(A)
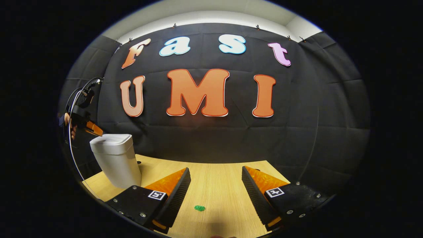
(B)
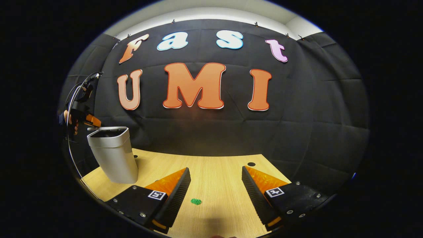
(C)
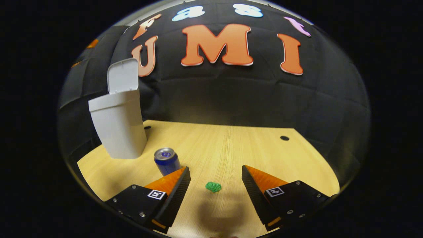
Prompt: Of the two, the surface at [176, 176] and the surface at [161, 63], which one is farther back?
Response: That's the surface at [161, 63].

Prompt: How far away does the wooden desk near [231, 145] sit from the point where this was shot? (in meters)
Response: Somewhere near 0.435 m.

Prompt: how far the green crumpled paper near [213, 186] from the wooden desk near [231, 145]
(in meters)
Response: roughly 0.234 m

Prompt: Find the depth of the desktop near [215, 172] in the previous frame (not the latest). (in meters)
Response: 0.532 m.

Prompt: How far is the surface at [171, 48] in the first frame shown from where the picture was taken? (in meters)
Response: Close to 0.499 m.

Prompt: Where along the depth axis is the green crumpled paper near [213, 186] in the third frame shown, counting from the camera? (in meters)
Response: The camera is 0.231 m from the green crumpled paper near [213, 186] in the third frame shown.

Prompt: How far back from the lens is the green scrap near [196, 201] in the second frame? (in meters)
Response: It's roughly 0.305 m from the lens.

